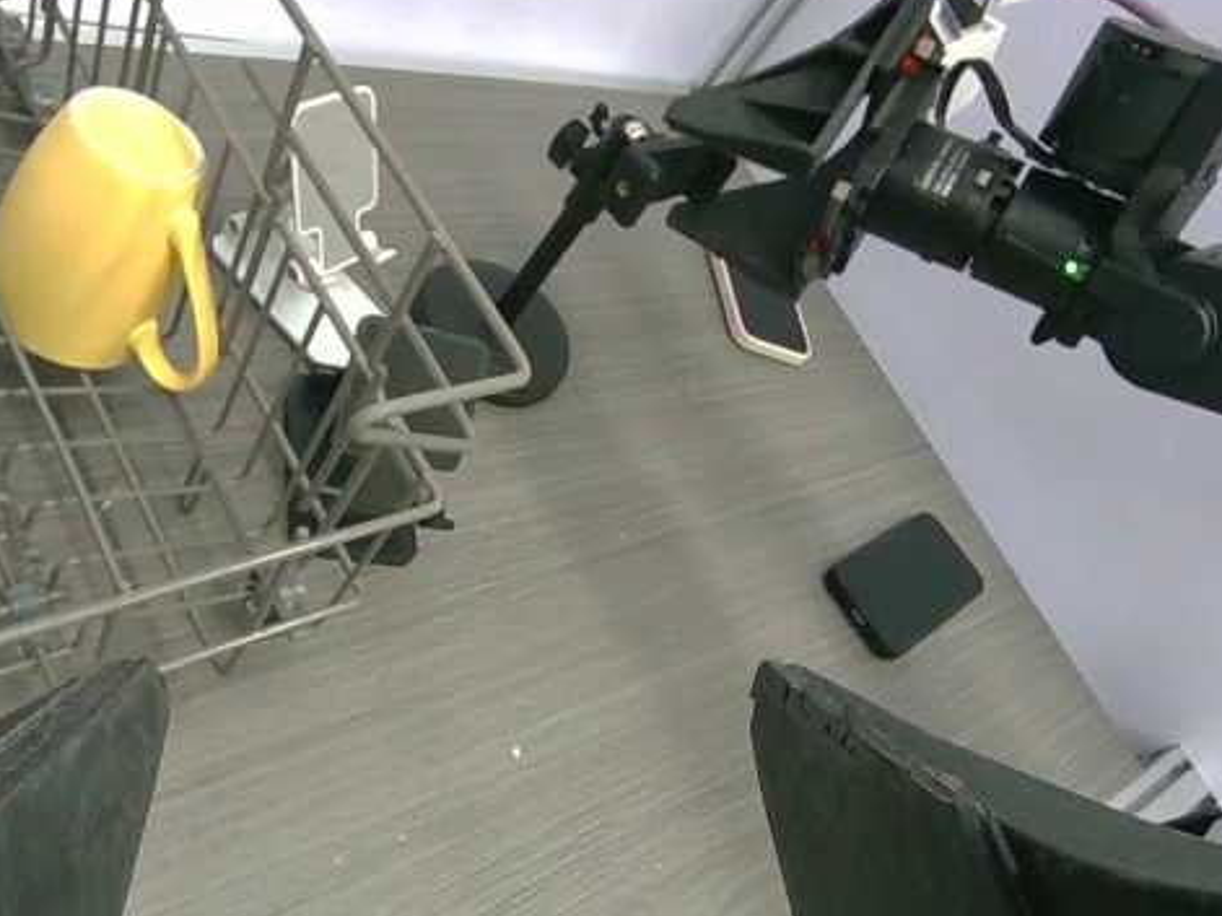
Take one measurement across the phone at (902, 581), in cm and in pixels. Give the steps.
Actual size ≈ 7.5 cm
Endpoints: (872, 540), (935, 625)
Size in pixels = √((935 - 872)² + (625 - 540)²) = 106 px
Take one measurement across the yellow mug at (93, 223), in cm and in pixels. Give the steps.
Actual size ≈ 11.6 cm
Endpoints: (83, 93), (106, 367)
Size in pixels = √((106 - 83)² + (367 - 93)²) = 275 px
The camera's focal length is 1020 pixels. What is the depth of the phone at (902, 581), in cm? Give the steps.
Distance = focal length × actual size / size in pixels = 1020 × 7.5 / 106 = 72.2 cm
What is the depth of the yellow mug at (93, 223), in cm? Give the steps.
Distance = focal length × actual size / size in pixels = 1020 × 11.6 / 275 = 43.0 cm
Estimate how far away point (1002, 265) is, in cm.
47.1
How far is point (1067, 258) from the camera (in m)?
0.453
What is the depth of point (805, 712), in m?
0.124
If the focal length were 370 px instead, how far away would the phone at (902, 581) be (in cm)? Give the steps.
Distance = focal length × actual size / size in pixels = 370 × 7.5 / 106 = 26.2 cm
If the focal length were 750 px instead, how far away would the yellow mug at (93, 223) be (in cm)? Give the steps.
Distance = focal length × actual size / size in pixels = 750 × 11.6 / 275 = 31.6 cm
